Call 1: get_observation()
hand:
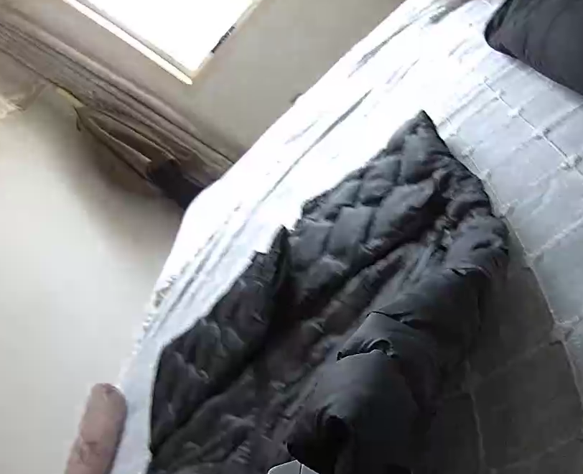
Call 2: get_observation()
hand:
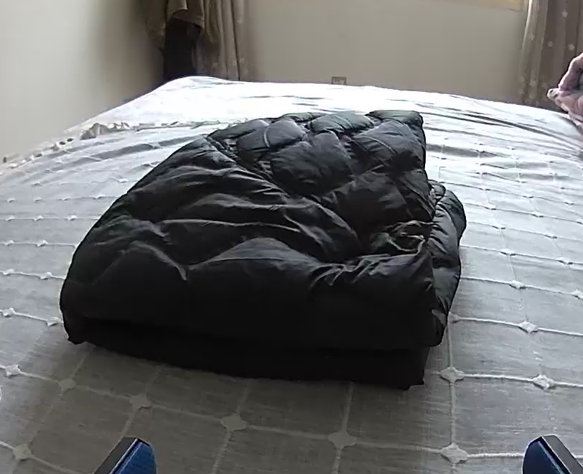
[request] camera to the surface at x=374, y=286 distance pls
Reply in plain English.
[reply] Its depth is about 27.3 centimetres.
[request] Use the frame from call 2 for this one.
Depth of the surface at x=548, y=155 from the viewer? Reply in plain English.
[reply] 83.5 centimetres.
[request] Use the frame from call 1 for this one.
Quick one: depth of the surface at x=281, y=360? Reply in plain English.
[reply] Its depth is about 44.3 centimetres.
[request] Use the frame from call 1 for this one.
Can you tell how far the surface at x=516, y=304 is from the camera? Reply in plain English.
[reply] That's 28.9 centimetres.
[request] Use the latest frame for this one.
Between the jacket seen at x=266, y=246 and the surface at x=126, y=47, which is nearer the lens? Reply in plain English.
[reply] The jacket seen at x=266, y=246 sits closer.
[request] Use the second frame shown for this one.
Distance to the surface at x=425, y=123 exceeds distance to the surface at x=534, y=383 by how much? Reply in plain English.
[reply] The surface at x=425, y=123 sits 72.7 centimetres further back.
